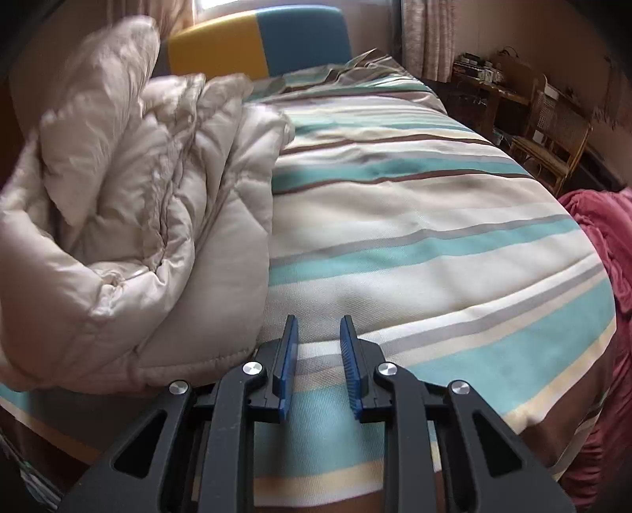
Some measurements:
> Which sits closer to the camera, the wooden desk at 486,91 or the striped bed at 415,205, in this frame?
the striped bed
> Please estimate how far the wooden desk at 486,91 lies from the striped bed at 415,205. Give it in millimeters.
1379 millimeters
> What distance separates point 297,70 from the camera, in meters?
0.752 meters
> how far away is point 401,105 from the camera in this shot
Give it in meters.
0.354 meters
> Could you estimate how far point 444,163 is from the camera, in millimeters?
221 millimeters
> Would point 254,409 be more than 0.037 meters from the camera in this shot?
yes
